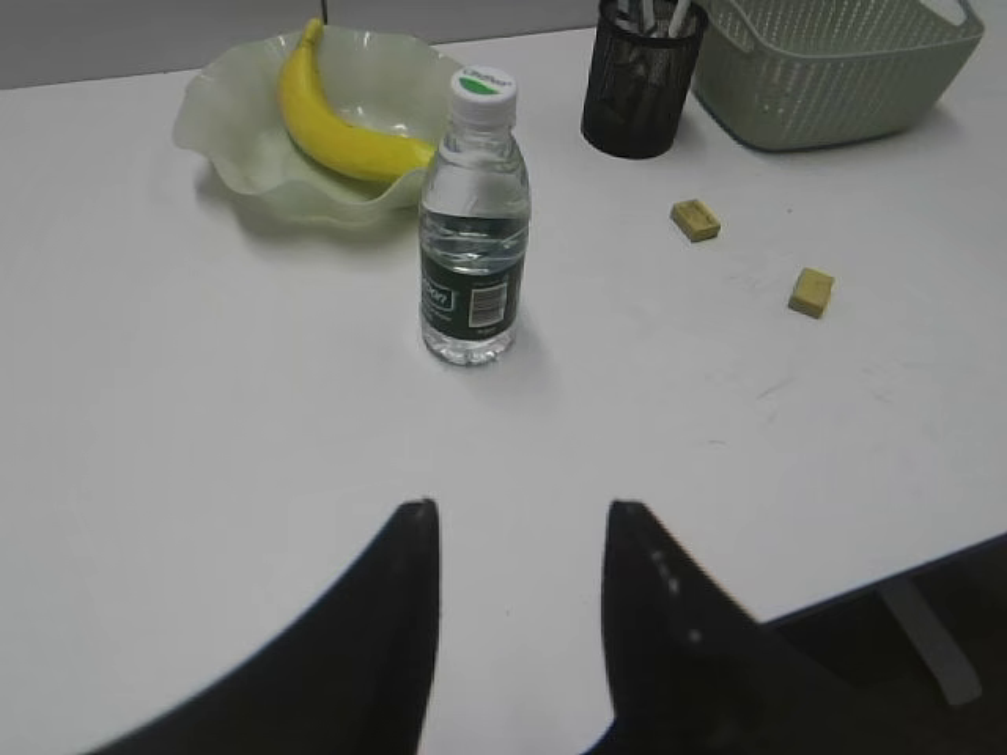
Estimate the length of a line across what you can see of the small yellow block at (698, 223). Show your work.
Physical span ~ 3.5 cm
Opposite edges: (680, 201), (710, 237)
Span in pixels = sqrt((710 - 680)**2 + (237 - 201)**2) = 47 px
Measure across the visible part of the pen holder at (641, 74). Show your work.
Physical span ~ 7.3 cm
Opposite edges: (591, 69), (687, 85)
Span in pixels = sqrt((687 - 591)**2 + (85 - 69)**2) = 97 px
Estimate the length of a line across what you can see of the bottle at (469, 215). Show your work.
Physical span ~ 5.5 cm
Opposite edges: (420, 215), (529, 215)
Span in pixels = 529 - 420 = 109 px
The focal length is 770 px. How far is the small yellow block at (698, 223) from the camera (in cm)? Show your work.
Depth = focal length * physical span / span in pixels = 770 * 3.5 / 47 = 57.3 cm
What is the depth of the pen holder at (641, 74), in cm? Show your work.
Depth = focal length * physical span / span in pixels = 770 * 7.3 / 97 = 57.9 cm
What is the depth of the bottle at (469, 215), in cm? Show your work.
Depth = focal length * physical span / span in pixels = 770 * 5.5 / 109 = 38.9 cm
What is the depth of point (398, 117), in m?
0.62
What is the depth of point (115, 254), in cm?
50.0
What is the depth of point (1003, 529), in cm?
41.4
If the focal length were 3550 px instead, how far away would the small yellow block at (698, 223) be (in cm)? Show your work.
Depth = focal length * physical span / span in pixels = 3550 * 3.5 / 47 = 264.4 cm
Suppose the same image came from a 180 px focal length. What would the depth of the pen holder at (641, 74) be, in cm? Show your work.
Depth = focal length * physical span / span in pixels = 180 * 7.3 / 97 = 13.5 cm
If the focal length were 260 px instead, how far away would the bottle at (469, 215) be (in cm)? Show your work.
Depth = focal length * physical span / span in pixels = 260 * 5.5 / 109 = 13.1 cm
